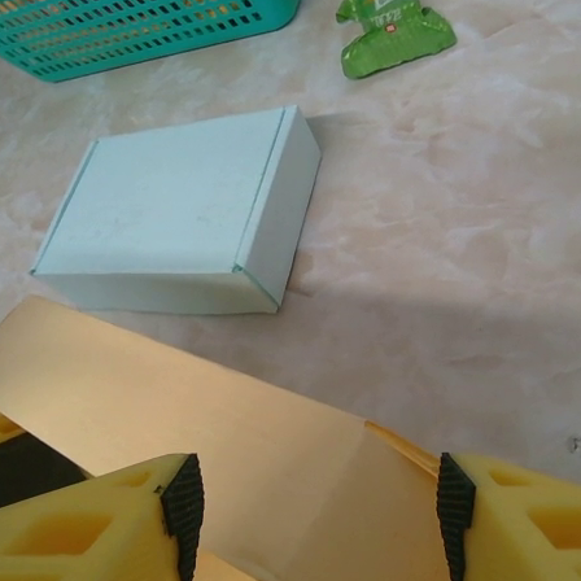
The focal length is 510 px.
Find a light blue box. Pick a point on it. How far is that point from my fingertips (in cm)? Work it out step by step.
Where the fingertips would meet: at (321, 479), depth: about 9.3 cm
Light blue box: at (178, 219), depth: about 26.4 cm
Forward = object depth - fingertip depth = 26.4 - 9.3 = 17.1 cm
Right of the fingertips: about -7.3 cm
Down from the fingertips: about -7.0 cm
Straight-line distance = sqrt(forward^2 + right^2 + down^2) = sqrt(17.1^2 + (-7.3)^2 + (-7.0)^2) = 19.9 cm
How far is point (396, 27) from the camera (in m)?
0.312
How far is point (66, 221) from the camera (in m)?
0.304
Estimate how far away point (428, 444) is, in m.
0.206
